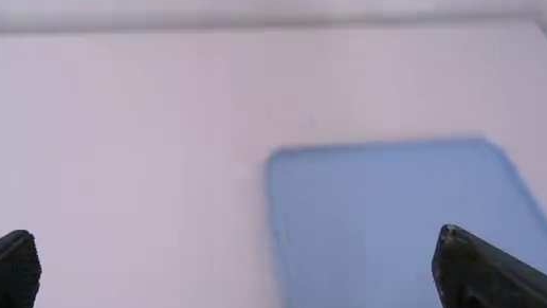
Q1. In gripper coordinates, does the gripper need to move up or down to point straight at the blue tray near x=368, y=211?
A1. down

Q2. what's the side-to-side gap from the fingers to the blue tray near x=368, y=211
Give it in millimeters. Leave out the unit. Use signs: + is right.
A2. 130

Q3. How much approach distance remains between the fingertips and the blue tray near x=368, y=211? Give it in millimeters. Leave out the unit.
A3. 242

